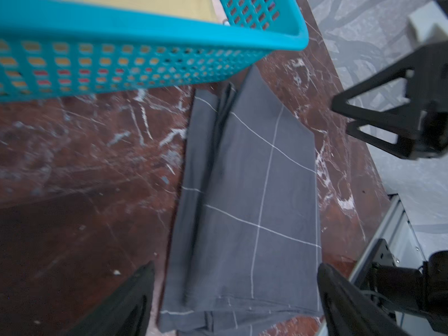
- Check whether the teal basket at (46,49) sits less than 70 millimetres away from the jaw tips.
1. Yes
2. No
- 2. No
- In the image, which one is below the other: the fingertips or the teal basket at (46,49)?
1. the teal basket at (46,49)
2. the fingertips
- 2. the fingertips
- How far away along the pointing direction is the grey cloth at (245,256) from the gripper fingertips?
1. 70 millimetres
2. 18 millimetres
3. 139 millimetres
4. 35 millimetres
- 1. 70 millimetres
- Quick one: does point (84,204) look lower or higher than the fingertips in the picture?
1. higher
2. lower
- 1. higher
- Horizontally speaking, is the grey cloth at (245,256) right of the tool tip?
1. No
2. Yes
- 2. Yes
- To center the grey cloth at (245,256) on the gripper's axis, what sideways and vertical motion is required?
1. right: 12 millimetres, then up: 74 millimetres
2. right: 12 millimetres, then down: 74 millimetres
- 2. right: 12 millimetres, then down: 74 millimetres
